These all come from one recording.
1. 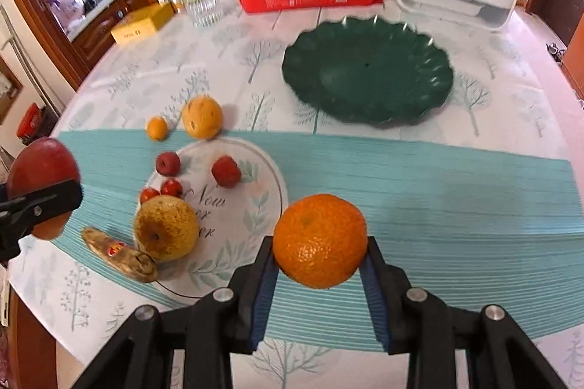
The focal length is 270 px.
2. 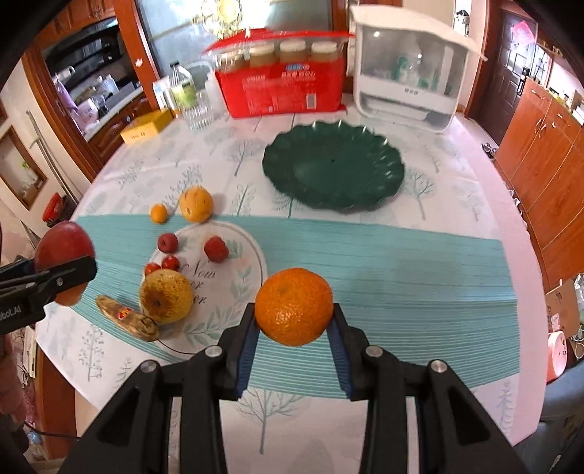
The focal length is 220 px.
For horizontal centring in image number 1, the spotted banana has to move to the right.
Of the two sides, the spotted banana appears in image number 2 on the left.
